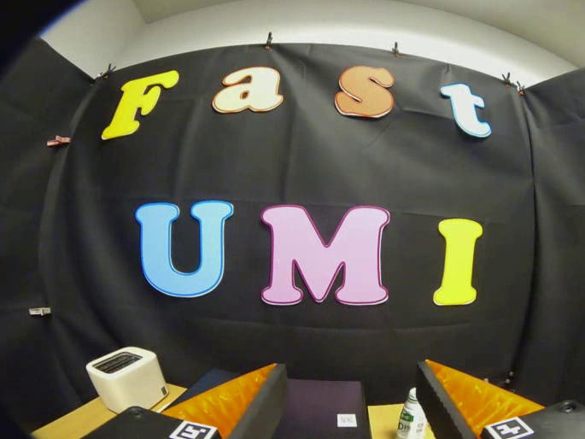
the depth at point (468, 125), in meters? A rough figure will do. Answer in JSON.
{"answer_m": 0.84}
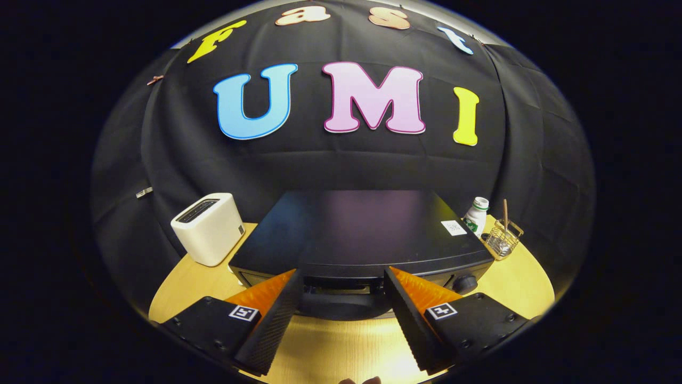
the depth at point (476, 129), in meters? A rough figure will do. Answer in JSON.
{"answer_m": 0.56}
